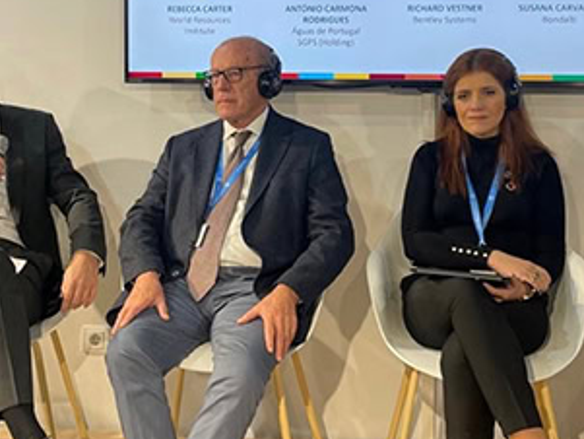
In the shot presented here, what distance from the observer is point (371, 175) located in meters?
3.38

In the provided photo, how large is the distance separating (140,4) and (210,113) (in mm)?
427

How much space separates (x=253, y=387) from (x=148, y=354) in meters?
0.30

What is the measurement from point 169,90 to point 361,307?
38.7 inches

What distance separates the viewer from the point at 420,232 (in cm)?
293

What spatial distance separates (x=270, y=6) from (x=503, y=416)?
1532 mm

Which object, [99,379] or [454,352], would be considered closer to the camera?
[454,352]

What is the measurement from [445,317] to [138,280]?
0.84 meters

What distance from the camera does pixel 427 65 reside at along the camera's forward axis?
329 centimetres

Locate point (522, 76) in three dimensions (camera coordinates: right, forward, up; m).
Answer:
(0.73, 3.27, 0.45)

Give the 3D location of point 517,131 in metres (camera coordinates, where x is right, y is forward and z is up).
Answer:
(0.63, 2.91, 0.25)

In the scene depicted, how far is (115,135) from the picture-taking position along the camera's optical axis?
345 cm

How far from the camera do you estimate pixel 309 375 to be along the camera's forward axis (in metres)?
3.50

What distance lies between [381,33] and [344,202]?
65 cm

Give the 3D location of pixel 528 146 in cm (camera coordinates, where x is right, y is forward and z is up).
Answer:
(66, 291, 20)

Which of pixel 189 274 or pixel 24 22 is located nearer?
pixel 189 274

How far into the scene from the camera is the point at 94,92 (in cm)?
344

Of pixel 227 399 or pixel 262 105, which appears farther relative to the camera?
pixel 262 105

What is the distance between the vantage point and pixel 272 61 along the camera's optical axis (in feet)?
9.79

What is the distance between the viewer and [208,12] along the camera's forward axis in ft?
10.9

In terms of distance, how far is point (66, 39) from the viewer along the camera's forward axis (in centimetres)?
342
